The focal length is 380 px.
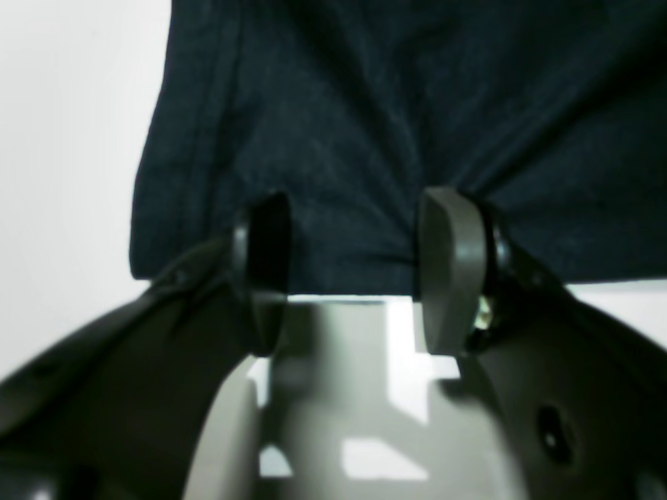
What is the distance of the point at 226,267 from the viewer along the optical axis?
0.083m

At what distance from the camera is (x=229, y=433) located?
0.441 ft

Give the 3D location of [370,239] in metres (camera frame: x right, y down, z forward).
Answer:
(0.012, -0.004, 0.123)

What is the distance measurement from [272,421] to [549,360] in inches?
3.88

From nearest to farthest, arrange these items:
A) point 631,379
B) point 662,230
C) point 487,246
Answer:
point 631,379 < point 487,246 < point 662,230

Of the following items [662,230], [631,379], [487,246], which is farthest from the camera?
[662,230]

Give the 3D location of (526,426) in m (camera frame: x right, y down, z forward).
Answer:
(0.039, 0.036, 0.073)

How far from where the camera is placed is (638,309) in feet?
0.374

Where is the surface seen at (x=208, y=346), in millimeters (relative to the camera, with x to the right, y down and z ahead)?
(-26, 20, 82)

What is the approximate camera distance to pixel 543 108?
12.0 centimetres

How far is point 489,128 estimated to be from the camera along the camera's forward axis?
0.124 m

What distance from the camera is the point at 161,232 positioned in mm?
133

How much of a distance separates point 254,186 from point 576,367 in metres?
0.110

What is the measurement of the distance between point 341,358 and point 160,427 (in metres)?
0.071

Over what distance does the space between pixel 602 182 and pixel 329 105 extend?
0.095 metres

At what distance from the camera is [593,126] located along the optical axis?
0.119 m

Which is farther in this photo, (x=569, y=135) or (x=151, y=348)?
(x=569, y=135)

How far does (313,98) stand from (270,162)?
0.089ft

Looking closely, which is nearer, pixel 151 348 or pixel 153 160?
pixel 151 348

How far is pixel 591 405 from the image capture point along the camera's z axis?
56mm

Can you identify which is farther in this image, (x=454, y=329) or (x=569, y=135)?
(x=569, y=135)

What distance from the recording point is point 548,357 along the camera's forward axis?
0.216 ft
